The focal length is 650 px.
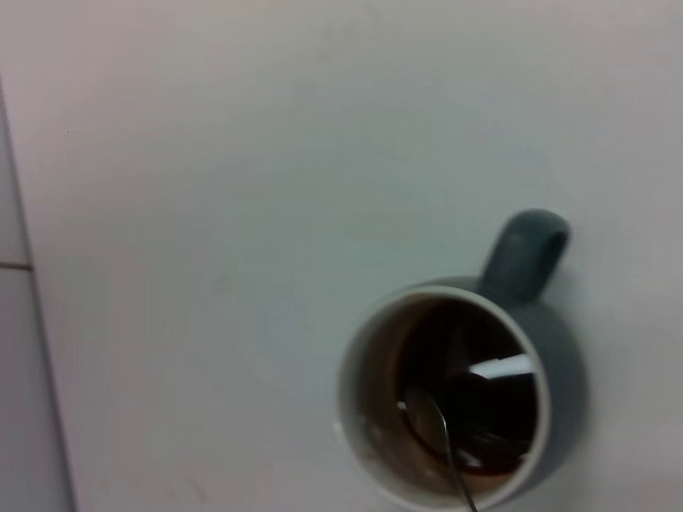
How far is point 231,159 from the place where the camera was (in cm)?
38.2

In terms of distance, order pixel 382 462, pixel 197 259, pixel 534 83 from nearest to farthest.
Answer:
pixel 382 462 < pixel 534 83 < pixel 197 259

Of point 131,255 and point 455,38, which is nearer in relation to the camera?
point 455,38

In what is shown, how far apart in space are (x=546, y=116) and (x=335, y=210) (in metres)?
0.115

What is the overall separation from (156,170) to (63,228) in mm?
83

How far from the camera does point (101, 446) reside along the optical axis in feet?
1.333

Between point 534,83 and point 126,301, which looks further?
point 126,301

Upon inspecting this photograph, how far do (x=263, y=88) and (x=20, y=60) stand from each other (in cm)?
20.8

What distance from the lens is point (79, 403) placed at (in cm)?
41.6

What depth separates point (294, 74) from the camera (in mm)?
367

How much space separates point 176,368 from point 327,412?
101 millimetres

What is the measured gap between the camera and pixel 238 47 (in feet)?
1.264

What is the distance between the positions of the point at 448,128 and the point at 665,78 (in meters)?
0.097

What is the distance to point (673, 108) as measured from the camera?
0.929ft

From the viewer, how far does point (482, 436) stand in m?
0.297

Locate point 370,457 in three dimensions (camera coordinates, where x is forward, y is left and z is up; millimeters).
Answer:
(252, -14, -77)

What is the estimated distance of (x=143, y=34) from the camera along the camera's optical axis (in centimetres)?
41.8

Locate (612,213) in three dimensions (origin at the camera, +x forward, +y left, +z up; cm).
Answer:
(29.0, -12.3, 2.0)

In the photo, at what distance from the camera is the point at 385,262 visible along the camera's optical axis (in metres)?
0.336

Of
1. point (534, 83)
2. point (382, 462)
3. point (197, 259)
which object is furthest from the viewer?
point (197, 259)

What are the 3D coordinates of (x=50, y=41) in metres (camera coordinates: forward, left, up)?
(0.455, 0.197, 0.151)

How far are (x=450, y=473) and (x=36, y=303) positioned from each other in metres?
0.301
